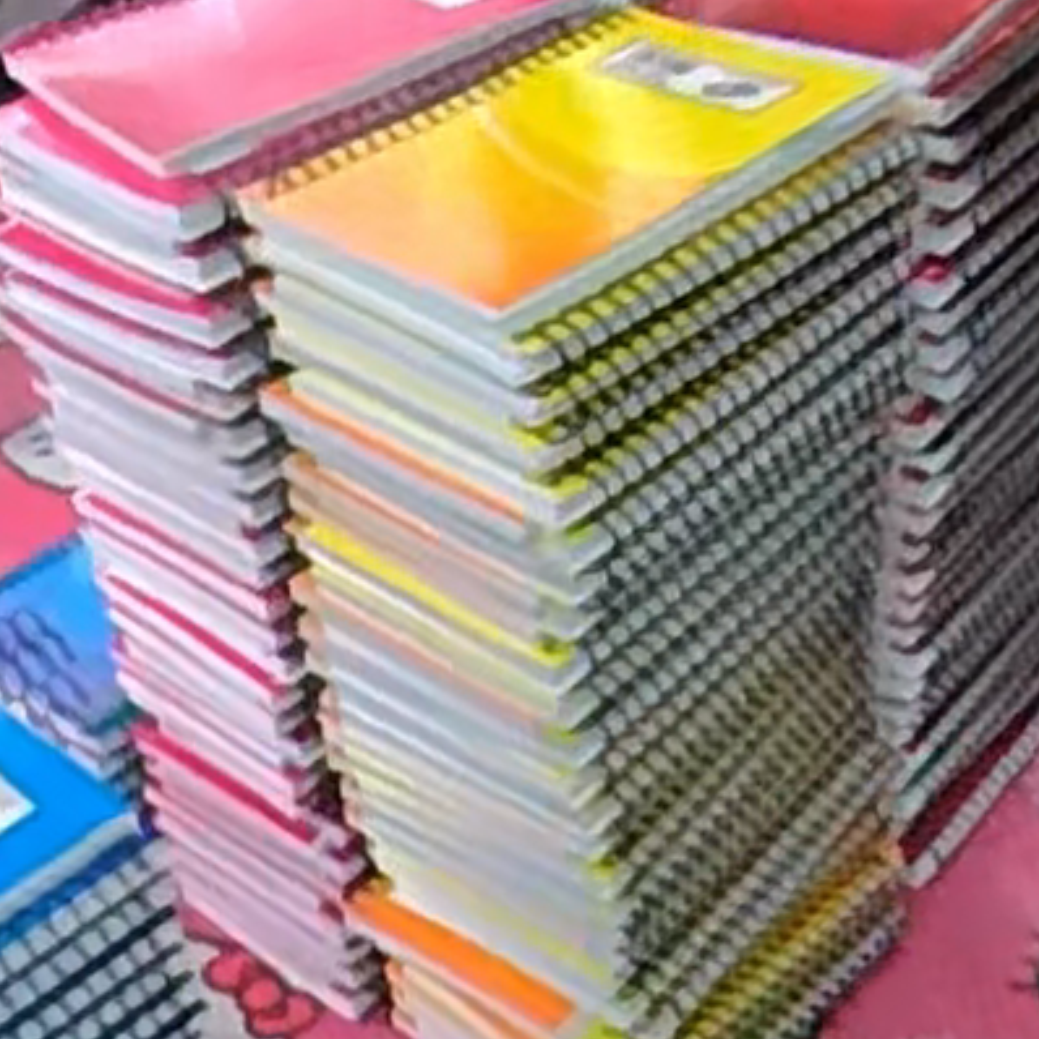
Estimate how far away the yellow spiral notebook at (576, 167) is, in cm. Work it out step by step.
Edges: (249, 217), (899, 105)
Actual size ≈ 14.8 cm
Size in the image = √((899 - 249)² + (217 - 105)²) = 660 px
Focal length ≈ 1940 px
Distance = focal length · actual size / size in the image = 1940 · 14.8 / 660 = 43.5 cm
